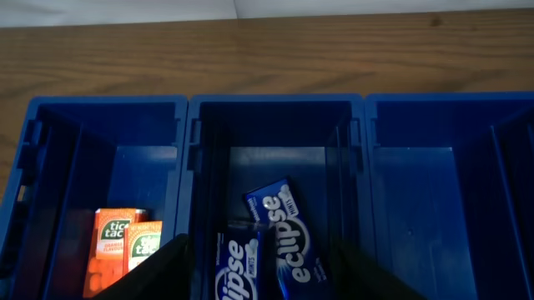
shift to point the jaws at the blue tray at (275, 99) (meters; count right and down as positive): 0.004, -0.025
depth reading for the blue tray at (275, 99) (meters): 0.160
